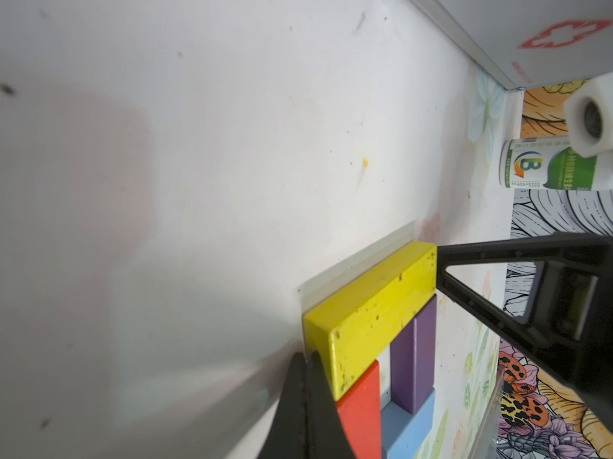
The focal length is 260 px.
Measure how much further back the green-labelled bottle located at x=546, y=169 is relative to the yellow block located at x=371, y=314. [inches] Roughly 5.8 in
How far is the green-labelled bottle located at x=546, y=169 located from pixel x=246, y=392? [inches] Roughly 12.6 in
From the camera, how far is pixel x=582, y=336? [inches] Roughly 4.7 in
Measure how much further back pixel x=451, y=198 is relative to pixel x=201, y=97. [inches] Roughly 5.0 in
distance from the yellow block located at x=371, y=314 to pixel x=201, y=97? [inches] Roughly 3.5 in
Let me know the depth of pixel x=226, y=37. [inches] Roughly 2.6 in
